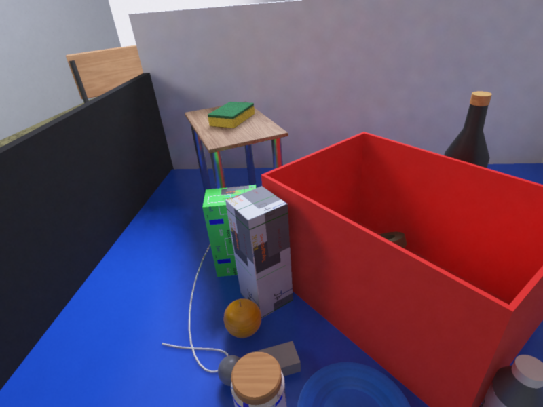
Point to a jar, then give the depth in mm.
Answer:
[258,382], 400 mm

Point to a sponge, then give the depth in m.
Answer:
(231,114), 0.741 m

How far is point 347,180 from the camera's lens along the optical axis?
2.366 feet

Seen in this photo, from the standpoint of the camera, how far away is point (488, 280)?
1.973 ft

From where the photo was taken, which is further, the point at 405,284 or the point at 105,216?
the point at 105,216

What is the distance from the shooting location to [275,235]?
0.528 m

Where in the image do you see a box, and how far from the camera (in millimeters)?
[261,248], 524 millimeters

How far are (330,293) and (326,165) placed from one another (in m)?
0.245

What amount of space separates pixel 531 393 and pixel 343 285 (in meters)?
0.235

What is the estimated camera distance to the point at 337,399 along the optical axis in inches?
18.41

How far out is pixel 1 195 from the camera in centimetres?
52.1

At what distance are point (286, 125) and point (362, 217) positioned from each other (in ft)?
1.270

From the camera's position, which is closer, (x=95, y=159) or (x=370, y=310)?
(x=370, y=310)

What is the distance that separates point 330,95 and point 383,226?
0.417 m

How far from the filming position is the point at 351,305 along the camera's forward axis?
509 mm

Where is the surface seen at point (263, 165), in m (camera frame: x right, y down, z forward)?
(-0.027, -0.122, 1.104)

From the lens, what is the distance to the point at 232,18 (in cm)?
88.8

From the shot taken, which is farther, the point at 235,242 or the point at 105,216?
the point at 105,216

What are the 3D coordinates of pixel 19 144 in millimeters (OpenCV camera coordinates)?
(-403, -94, 553)

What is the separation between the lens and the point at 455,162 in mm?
567
